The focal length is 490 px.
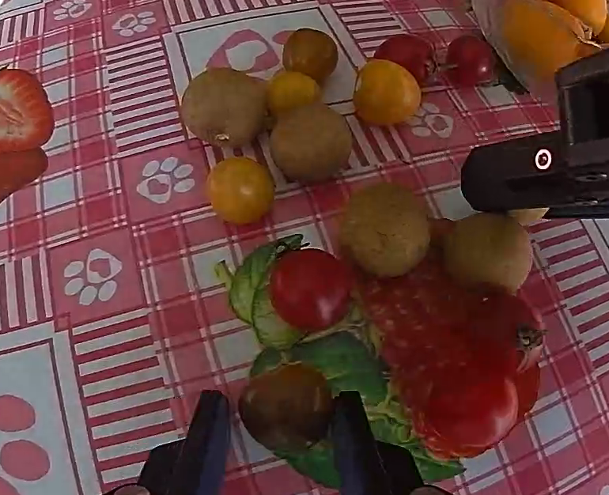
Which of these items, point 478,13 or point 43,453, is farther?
point 478,13

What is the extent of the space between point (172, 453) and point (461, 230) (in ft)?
0.316

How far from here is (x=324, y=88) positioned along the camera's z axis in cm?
17.7

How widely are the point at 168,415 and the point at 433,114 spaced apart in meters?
0.139

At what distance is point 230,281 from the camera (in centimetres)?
14.1

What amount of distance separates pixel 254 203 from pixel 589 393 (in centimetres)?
12.0

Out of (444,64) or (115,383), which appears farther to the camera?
(444,64)

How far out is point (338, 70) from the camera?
18.3cm

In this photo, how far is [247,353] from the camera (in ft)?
0.431

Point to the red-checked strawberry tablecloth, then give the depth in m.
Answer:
(86, 183), 0.154 m

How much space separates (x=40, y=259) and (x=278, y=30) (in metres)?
0.132

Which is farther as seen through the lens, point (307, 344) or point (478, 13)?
point (478, 13)

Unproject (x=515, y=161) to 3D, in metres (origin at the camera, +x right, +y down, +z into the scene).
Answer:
(0.053, -0.022, 0.113)

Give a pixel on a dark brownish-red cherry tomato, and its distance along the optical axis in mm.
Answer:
(285, 404), 115 mm

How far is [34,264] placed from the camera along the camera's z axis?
0.457ft

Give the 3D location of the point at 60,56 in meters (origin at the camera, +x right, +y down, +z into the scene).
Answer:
(-0.105, -0.086, 0.184)

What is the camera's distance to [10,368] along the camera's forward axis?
123 millimetres

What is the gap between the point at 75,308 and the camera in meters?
0.134

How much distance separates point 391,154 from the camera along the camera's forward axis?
0.166m
